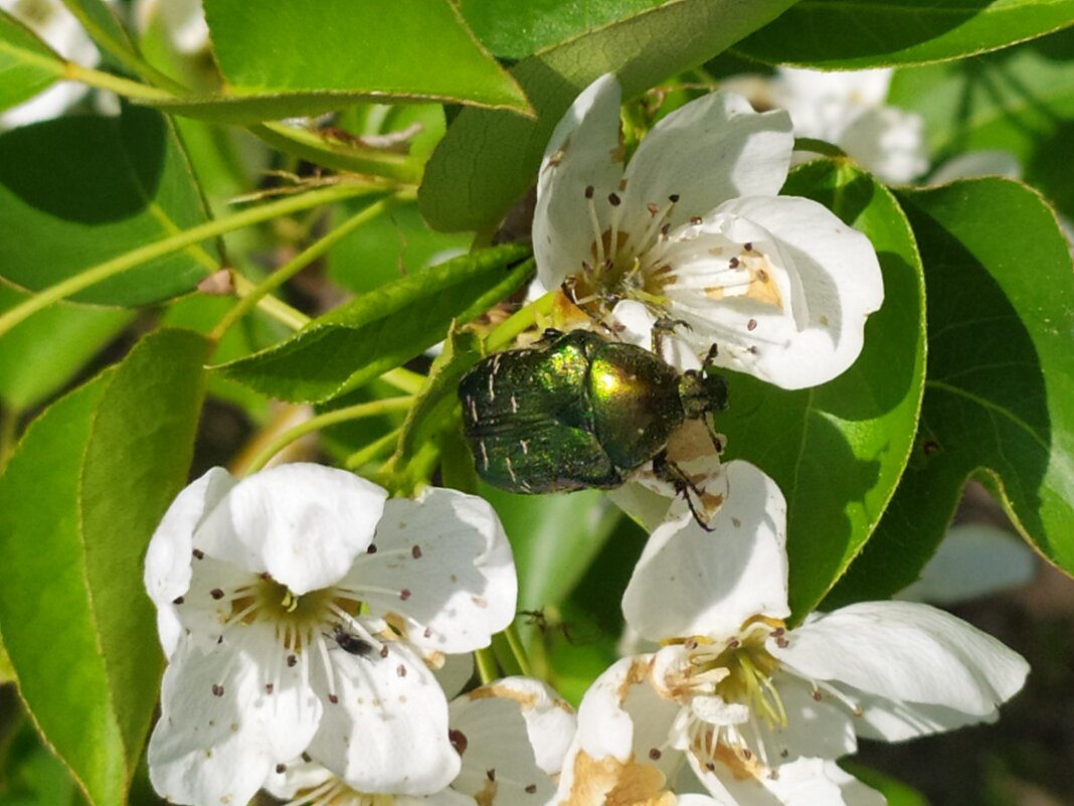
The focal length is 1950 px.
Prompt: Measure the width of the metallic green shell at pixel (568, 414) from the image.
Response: 0.4 inches

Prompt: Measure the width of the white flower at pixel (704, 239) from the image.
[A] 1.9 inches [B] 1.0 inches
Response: [B] 1.0 inches

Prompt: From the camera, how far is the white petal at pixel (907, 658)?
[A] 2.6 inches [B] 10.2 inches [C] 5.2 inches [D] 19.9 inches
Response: [C] 5.2 inches

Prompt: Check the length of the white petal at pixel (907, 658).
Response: 0.7 inches

